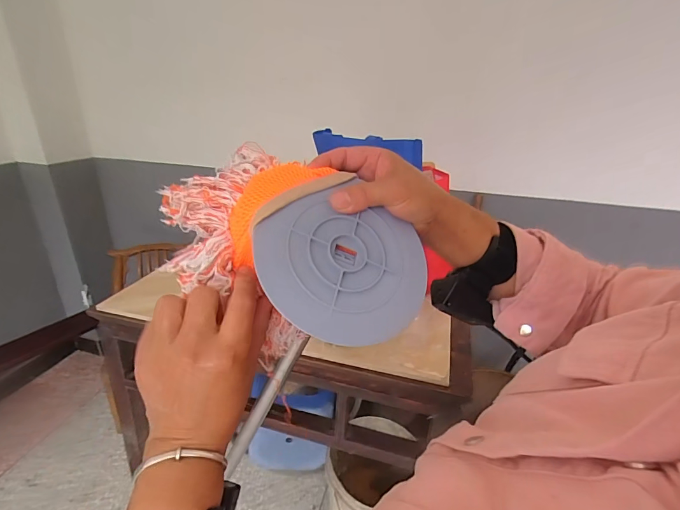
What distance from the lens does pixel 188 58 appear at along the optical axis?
5.566ft

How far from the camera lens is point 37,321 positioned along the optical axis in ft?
6.065

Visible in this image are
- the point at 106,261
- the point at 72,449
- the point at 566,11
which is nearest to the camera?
the point at 566,11

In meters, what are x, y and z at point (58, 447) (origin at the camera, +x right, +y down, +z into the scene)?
(-1.103, 0.754, 1.442)

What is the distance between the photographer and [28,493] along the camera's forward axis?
128.0cm

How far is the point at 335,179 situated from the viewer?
315 millimetres

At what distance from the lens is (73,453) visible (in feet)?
4.663

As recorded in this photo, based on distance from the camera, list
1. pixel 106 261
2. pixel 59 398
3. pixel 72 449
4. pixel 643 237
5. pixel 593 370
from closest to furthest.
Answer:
pixel 593 370
pixel 643 237
pixel 72 449
pixel 59 398
pixel 106 261

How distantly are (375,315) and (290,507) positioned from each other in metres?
1.311

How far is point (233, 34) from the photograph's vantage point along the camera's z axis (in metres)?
1.577

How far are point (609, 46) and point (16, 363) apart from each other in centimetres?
239.5

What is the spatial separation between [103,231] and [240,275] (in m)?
1.875

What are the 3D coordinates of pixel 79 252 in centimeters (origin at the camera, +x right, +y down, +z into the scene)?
(-124.8, -1.1, 176.6)

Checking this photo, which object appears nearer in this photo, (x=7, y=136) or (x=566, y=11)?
(x=566, y=11)

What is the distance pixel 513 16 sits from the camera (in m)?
1.282

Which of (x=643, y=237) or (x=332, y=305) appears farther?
(x=643, y=237)

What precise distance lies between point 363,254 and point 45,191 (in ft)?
6.296

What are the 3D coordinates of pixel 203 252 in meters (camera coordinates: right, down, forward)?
(-0.105, -0.002, 0.284)

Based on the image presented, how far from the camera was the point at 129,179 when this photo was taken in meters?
1.753

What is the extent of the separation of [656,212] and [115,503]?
2.101 metres

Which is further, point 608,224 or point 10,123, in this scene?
point 10,123

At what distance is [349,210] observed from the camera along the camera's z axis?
1.007 feet

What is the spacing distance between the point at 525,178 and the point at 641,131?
0.350 metres
